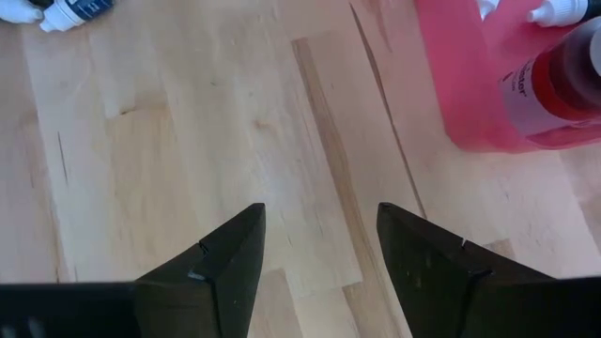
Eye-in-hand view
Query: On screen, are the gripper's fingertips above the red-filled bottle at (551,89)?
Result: No.
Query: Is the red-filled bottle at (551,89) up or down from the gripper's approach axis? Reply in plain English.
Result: For pointing at the red-filled bottle at (551,89), the required vertical shift in gripper coordinates is up.
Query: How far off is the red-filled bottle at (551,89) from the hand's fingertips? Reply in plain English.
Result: The separation between the fingertips and the red-filled bottle at (551,89) measures 9.9 cm.
